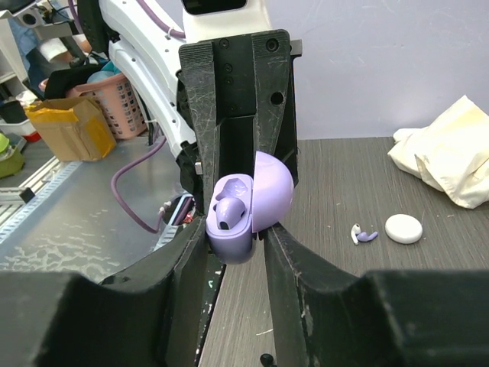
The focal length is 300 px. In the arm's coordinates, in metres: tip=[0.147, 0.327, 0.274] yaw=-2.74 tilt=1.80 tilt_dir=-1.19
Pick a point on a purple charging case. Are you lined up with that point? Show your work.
Purple charging case: pixel (250, 215)
Where the gripper would land if lowered vertically: (236, 222)
Gap right in the picture ≈ 0.008 m
Gap up in the picture ≈ -0.011 m (as if seen from straight overhead; perspective puts the point's pixel above the landing spot)
Picture right, in the arm's axes = (cos(yaw), sin(yaw)) = (cos(-2.74), sin(-2.74)) = (-0.920, -0.391)
Picture up, in the arm's axes = (-sin(yaw), cos(yaw)) = (0.391, -0.920)
Move = gap right * picture right + gap up * picture up = 0.008 * (-0.920, -0.391) + (-0.011) * (0.391, -0.920) = (-0.012, 0.007) m
Target = tip + move = (0.147, 0.327) + (-0.012, 0.007) = (0.135, 0.334) m
Length of the move = sqrt((-0.012)^2 + 0.007^2) = 0.014 m
Lined up (within 0.02 m)? 0.014 < 0.02, so yes
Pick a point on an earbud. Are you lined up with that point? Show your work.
Earbud: pixel (230, 208)
Where the gripper would land if lowered vertically: (236, 222)
Gap right in the picture ≈ 0.001 m
Gap up in the picture ≈ -0.011 m (as if seen from straight overhead; perspective puts the point's pixel above the landing spot)
Picture right, in the arm's axes = (cos(yaw), sin(yaw)) = (cos(-2.74), sin(-2.74)) = (-0.920, -0.391)
Picture up, in the arm's axes = (-sin(yaw), cos(yaw)) = (0.391, -0.920)
Move = gap right * picture right + gap up * picture up = 0.001 * (-0.920, -0.391) + (-0.011) * (0.391, -0.920) = (-0.005, 0.010) m
Target = tip + move = (0.147, 0.327) + (-0.005, 0.010) = (0.142, 0.337) m
Length of the move = sqrt((-0.005)^2 + 0.010^2) = 0.011 m
Lined up (within 0.02 m)? 0.011 < 0.02, so yes
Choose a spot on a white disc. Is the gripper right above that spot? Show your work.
White disc: pixel (403, 228)
Where the gripper would land if lowered vertically: (236, 222)
Gap right in the picture ≈ 0.211 m
Gap up in the picture ≈ 0.200 m
Picture right, in the arm's axes = (cos(yaw), sin(yaw)) = (cos(-2.74), sin(-2.74)) = (-0.920, -0.391)
Picture up, in the arm's axes = (-sin(yaw), cos(yaw)) = (0.391, -0.920)
Move = gap right * picture right + gap up * picture up = 0.211 * (-0.920, -0.391) + 0.200 * (0.391, -0.920) = (-0.116, -0.267) m
Target = tip + move = (0.147, 0.327) + (-0.116, -0.267) = (0.031, 0.060) m
Length of the move = sqrt((-0.116)^2 + (-0.267)^2) = 0.291 m
Lined up (within 0.02 m)? 0.291 >= 0.02, so no
